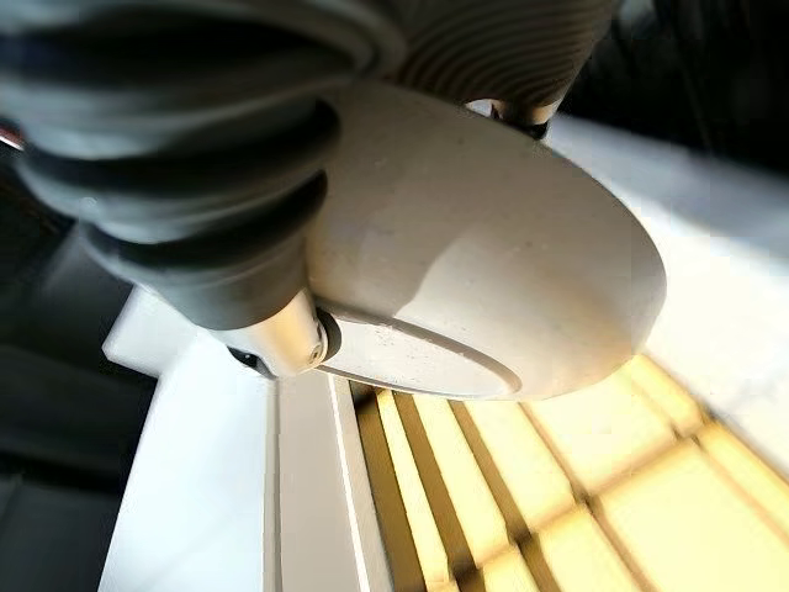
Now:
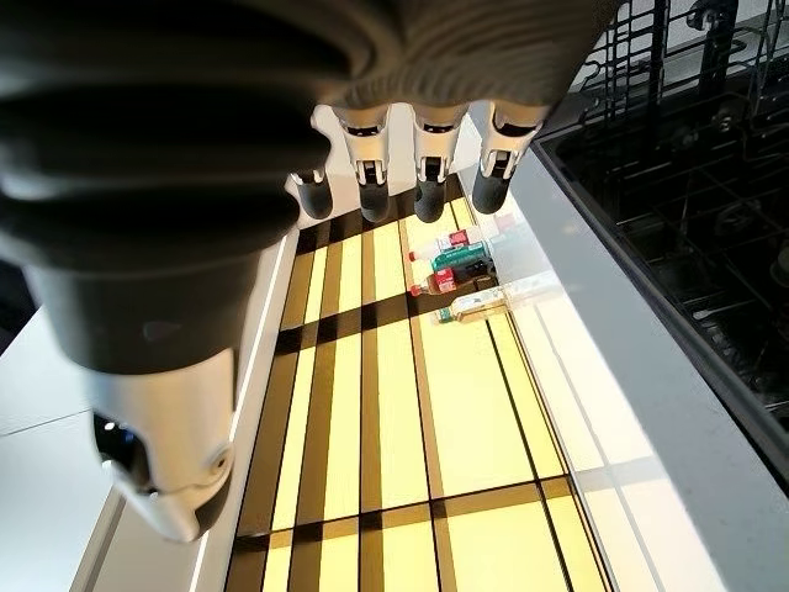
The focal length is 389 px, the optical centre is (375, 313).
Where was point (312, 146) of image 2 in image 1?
on the gripper
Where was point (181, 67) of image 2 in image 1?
on the gripper
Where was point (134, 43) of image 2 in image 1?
on the gripper
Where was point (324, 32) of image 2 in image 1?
on the gripper
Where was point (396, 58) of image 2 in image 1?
on the gripper
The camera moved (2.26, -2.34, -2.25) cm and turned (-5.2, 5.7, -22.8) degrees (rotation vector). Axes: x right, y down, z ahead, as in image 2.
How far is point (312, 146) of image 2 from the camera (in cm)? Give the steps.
In image 1: it moves with the camera, so can't triangulate
Estimated depth ≈ 6.5 cm
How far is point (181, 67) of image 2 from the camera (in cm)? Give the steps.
In image 1: it moves with the camera, so can't triangulate
Estimated depth ≈ 4.8 cm
